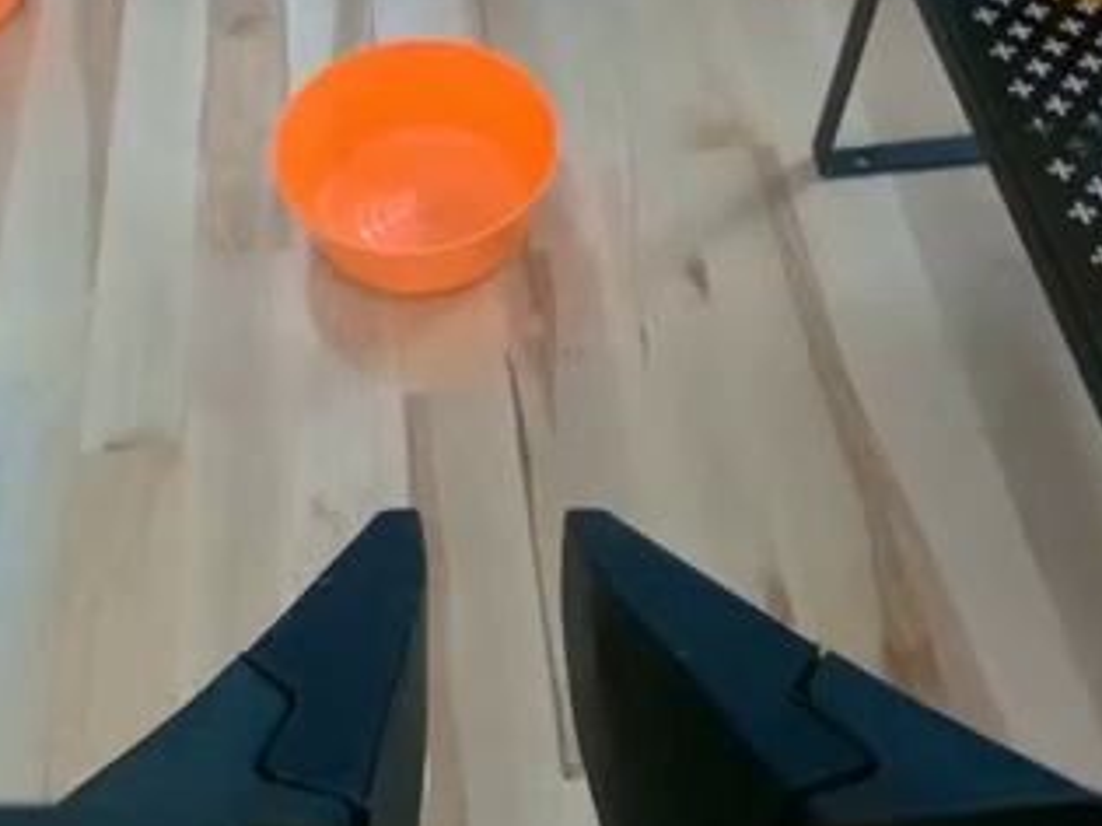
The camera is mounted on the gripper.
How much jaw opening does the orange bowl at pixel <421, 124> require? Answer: Roughly 11 cm
